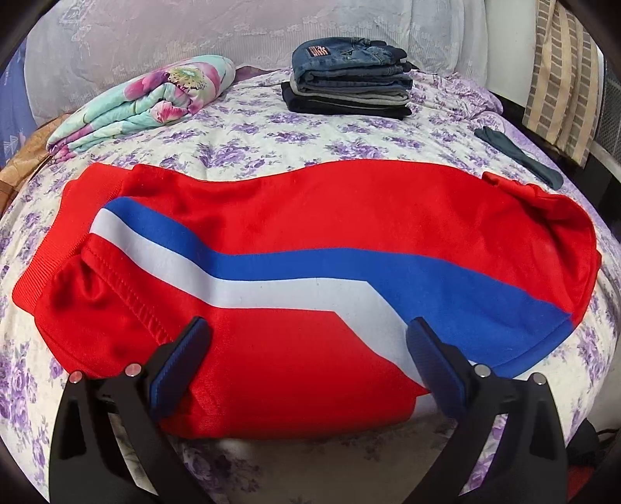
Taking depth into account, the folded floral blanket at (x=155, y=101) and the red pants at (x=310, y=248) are 42 cm apart.
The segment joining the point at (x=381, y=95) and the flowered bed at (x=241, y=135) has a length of 30 cm.
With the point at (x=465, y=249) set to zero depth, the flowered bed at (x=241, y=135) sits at 14 cm.
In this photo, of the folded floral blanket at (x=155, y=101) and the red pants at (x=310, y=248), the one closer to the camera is the red pants.
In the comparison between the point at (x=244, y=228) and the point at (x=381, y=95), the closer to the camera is the point at (x=244, y=228).
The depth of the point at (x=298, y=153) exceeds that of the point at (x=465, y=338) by 15 cm.
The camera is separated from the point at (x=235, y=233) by 14 cm.
